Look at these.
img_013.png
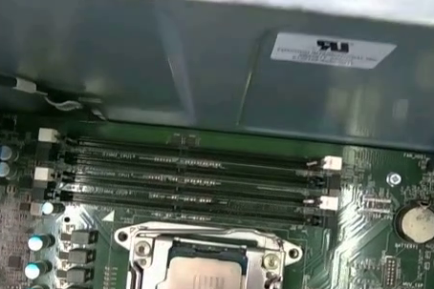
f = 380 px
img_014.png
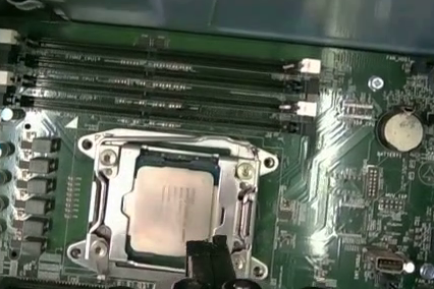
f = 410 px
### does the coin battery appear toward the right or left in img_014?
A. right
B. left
A

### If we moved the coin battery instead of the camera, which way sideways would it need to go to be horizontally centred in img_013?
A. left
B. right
A

